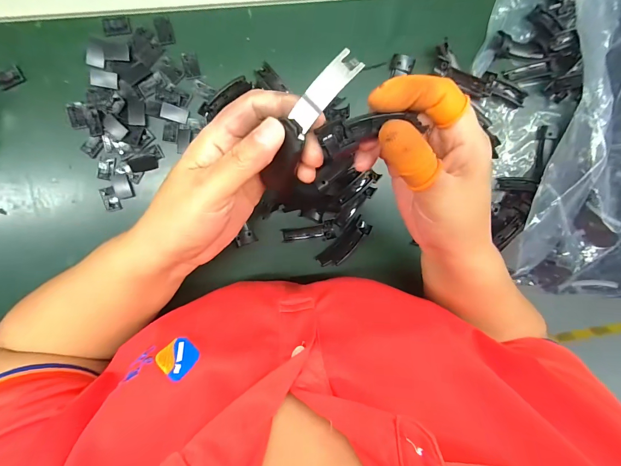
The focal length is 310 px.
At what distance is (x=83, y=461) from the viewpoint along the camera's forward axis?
159 mm

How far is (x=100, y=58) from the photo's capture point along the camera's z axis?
12.33 inches

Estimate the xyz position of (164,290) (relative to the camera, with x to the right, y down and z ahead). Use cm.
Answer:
(-11.5, 4.5, 24.7)

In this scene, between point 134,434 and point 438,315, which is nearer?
point 134,434

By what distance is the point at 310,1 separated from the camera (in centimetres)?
33.3

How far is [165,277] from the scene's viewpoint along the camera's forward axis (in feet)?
0.74

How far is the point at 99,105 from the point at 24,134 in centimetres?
8.7

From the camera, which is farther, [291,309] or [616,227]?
[616,227]

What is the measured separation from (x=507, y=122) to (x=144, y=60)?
16.04 inches

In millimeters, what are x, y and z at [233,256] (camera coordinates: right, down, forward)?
(-86, 26, 348)

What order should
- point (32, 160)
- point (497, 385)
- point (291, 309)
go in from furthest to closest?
1. point (32, 160)
2. point (291, 309)
3. point (497, 385)

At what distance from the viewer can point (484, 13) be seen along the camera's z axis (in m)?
0.35

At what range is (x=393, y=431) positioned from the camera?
0.16m

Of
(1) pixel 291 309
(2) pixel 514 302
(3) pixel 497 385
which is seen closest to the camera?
(3) pixel 497 385

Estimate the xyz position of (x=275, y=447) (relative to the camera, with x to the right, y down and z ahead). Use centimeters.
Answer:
(-2.1, 12.7, 18.5)

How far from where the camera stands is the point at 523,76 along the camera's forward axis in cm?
36.4

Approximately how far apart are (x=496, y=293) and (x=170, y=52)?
38.8 centimetres

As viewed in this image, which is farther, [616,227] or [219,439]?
[616,227]

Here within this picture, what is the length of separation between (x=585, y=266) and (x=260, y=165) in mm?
370

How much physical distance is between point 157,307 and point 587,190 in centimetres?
41.6

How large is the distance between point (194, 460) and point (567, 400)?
0.21 meters

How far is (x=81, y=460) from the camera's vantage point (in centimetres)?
15.9

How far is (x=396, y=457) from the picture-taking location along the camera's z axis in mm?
160
